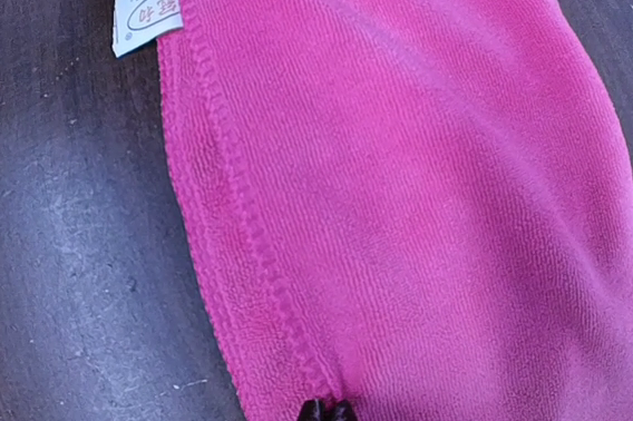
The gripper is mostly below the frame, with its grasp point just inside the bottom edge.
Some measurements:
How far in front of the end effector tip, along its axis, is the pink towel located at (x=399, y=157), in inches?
approximately 1.4 in

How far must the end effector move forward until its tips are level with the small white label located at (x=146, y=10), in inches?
approximately 2.1 in

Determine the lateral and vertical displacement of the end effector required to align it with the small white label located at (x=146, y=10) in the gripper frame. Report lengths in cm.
left by 5.7 cm and up by 10.6 cm

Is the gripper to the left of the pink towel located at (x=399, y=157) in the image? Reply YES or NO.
YES

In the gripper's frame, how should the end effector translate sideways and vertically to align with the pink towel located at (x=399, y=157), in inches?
right by 0.8 in and up by 2.4 in

